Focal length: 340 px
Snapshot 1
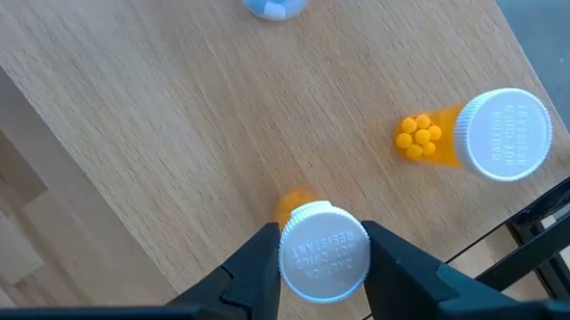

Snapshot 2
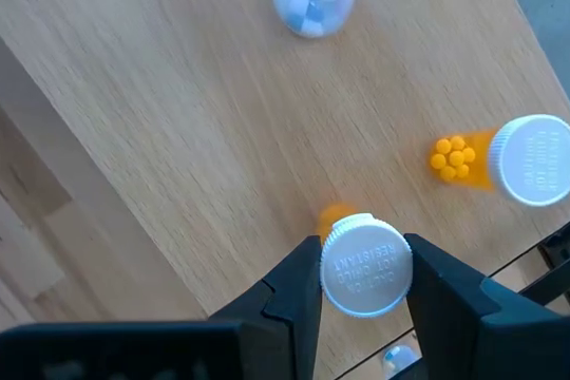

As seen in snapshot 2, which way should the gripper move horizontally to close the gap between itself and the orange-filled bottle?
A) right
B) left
A) right
